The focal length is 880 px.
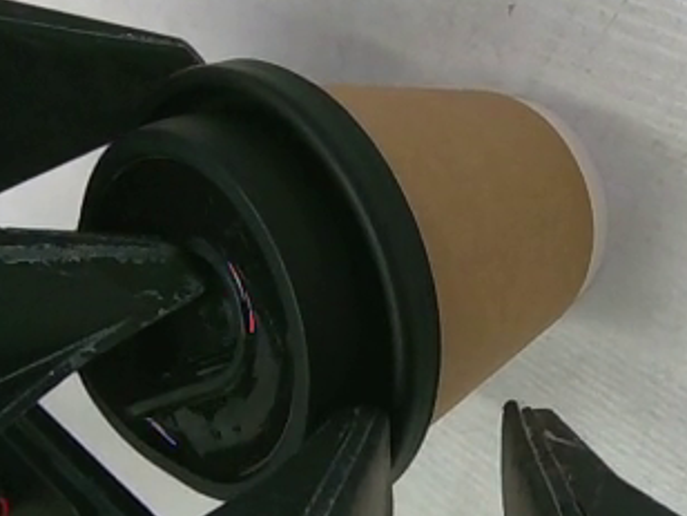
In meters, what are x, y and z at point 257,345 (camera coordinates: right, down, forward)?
(-0.014, 0.015, 0.152)

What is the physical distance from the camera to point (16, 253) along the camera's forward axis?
148 mm

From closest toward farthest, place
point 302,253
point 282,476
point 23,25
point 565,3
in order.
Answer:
point 282,476, point 302,253, point 23,25, point 565,3

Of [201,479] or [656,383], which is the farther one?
[656,383]

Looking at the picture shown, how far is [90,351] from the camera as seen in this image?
16.4 cm

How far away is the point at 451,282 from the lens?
0.156m

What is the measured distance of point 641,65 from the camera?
0.199 meters

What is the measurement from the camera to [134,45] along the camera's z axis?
0.191m

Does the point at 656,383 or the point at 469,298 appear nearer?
the point at 469,298

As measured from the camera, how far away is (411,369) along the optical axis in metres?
0.145

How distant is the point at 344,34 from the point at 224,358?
134mm

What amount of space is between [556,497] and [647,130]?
129 millimetres

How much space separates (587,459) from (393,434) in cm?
4.7

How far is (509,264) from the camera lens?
0.174 m

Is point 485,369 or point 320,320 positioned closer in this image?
point 320,320

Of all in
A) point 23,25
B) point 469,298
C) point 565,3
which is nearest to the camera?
point 469,298

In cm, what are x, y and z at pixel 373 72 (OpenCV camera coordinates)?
(0.9, -5.4, 25.7)

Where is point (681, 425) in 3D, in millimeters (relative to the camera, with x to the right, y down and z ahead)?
(85, 42, 212)

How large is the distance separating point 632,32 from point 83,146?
0.129 metres

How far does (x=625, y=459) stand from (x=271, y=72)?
0.464ft

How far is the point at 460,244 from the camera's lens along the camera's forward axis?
0.159 metres

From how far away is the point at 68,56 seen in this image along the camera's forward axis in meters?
0.192
